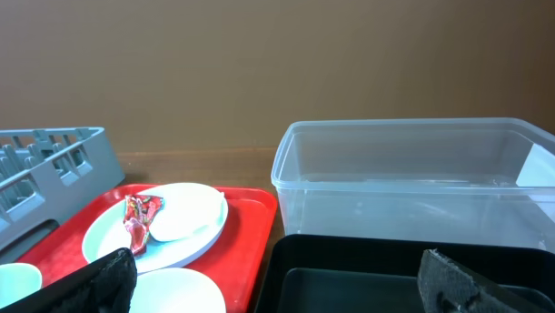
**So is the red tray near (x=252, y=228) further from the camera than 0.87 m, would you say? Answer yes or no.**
No

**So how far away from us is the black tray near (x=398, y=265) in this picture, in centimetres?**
Approx. 30.3 cm

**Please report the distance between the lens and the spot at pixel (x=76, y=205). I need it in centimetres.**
Approx. 45.2 cm

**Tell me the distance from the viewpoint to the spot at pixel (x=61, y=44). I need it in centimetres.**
Approx. 58.5 cm

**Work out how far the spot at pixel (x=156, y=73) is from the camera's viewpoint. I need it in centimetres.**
Approx. 59.4 cm

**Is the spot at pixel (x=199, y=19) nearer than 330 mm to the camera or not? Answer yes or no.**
No

